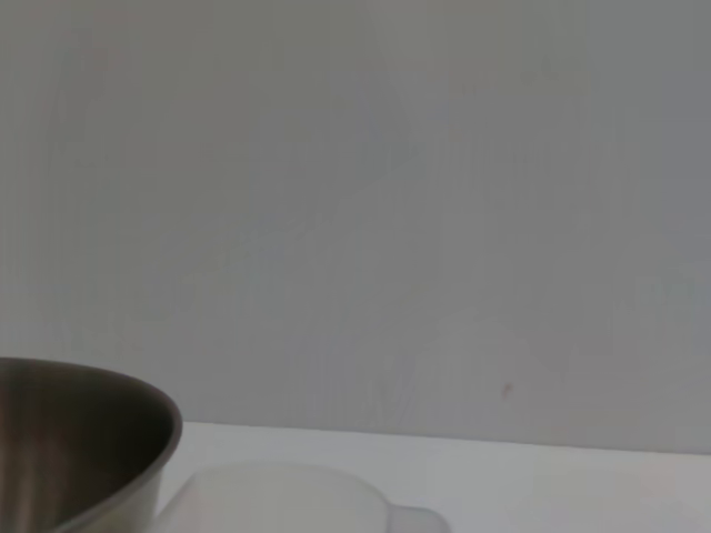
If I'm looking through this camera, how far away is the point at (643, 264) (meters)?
0.449
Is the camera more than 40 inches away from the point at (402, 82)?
no
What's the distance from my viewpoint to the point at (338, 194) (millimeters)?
459
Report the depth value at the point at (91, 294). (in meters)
0.496
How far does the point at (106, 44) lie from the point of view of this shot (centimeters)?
45.2
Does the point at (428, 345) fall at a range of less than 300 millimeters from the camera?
no
